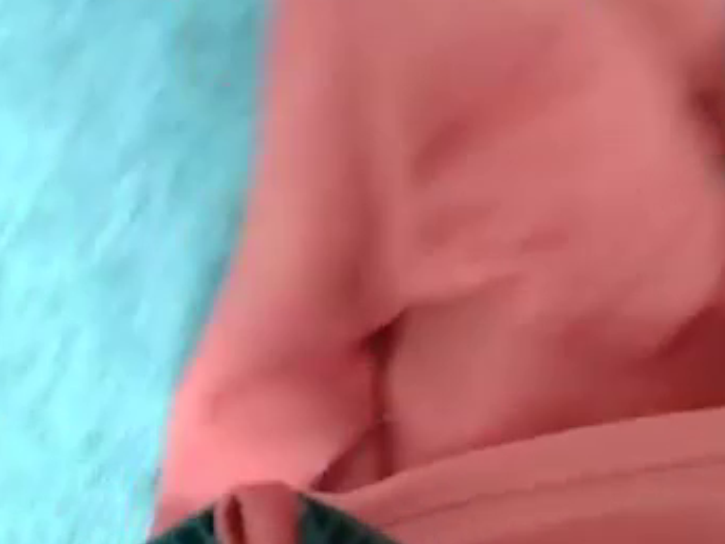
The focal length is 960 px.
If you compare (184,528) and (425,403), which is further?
(425,403)

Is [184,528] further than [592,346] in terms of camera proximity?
No

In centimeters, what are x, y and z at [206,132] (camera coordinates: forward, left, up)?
(19.1, 3.1, 2.7)

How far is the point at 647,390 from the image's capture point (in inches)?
6.54

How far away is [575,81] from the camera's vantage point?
6.26 inches

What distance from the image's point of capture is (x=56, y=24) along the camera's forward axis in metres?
0.19

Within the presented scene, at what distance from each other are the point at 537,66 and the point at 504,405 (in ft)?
0.18

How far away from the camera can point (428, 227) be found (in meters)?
0.17

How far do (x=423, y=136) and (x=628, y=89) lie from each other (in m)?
0.03

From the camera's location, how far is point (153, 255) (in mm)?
197

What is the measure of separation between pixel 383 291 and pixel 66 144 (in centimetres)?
7.4

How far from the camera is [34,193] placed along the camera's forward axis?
19.8cm

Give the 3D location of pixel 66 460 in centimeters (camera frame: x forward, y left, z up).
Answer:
(21.0, 6.6, -4.2)

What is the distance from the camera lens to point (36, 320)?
204 millimetres

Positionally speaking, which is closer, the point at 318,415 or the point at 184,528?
the point at 184,528

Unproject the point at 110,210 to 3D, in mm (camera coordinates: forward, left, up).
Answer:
(197, 52, 13)

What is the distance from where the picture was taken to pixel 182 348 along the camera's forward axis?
7.92 inches

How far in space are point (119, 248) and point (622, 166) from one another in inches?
3.96

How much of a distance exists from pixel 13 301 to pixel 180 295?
0.04 m

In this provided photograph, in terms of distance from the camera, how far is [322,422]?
0.571 ft
